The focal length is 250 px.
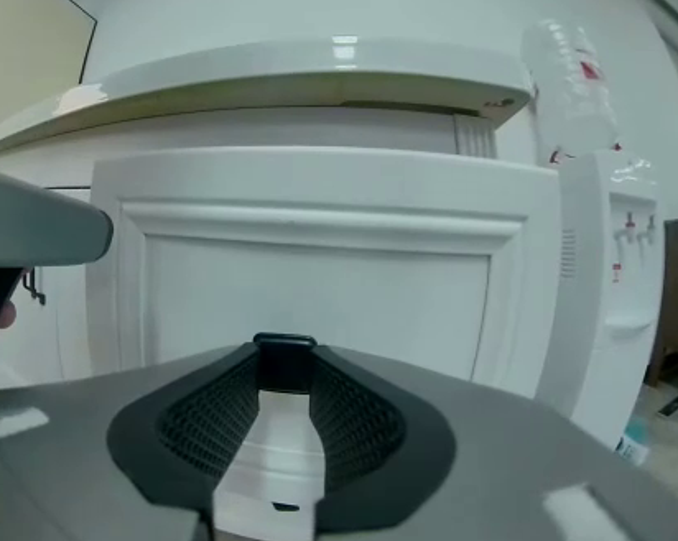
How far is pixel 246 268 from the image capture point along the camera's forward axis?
13.0cm

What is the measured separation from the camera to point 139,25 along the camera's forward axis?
560mm

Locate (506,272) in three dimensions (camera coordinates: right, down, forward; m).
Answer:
(0.100, 0.003, 0.140)

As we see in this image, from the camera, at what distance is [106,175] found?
0.107 meters

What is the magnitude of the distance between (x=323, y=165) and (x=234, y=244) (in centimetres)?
6.4

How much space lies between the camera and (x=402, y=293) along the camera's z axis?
0.142 metres

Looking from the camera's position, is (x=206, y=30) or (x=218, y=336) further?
(x=206, y=30)

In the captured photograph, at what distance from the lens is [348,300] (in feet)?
0.458

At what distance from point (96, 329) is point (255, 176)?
0.491ft

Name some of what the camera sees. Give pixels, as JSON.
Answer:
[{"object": "white water dispenser", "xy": [599, 272]}, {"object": "small black handle", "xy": [285, 346]}]

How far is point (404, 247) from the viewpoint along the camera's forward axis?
131mm

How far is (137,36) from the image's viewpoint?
0.569 meters

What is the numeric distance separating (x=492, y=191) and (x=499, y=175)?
0.011 m

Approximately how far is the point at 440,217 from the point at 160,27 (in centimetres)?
133.7

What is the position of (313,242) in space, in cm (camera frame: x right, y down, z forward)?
(-1.3, -1.4, 12.7)

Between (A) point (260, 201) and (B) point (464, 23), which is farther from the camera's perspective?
(B) point (464, 23)

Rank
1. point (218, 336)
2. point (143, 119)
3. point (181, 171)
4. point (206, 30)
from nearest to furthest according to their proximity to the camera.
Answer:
1. point (181, 171)
2. point (218, 336)
3. point (143, 119)
4. point (206, 30)

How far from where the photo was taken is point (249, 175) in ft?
0.380
